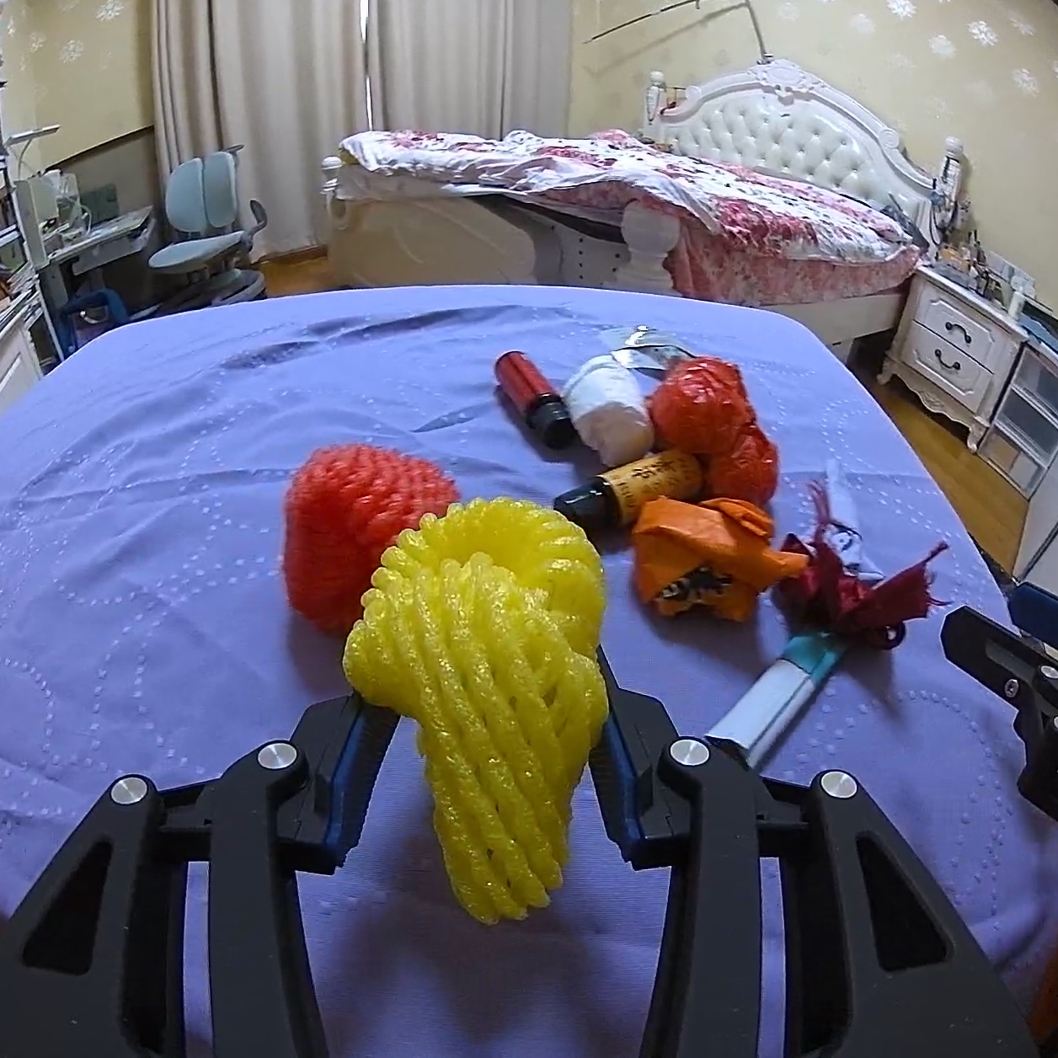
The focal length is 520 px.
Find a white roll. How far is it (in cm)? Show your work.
Pixel: (606, 402)
Opposite edges: (574, 427), (643, 396)
Size in the image = √((643 − 574)² + (427 − 396)²) = 76 px
Physical size ≈ 3.5 cm
Distance = focal length × physical size / size in the image = 520 × 3.5 / 76 = 23.9 cm
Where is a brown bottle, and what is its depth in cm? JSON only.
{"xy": [636, 482], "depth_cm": 20.6}
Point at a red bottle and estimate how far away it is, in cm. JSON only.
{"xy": [529, 388], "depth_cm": 26.5}
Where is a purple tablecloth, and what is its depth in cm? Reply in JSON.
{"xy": [141, 511], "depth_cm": 22.7}
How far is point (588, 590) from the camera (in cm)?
9.4
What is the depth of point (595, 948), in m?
0.105
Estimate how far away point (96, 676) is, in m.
0.160
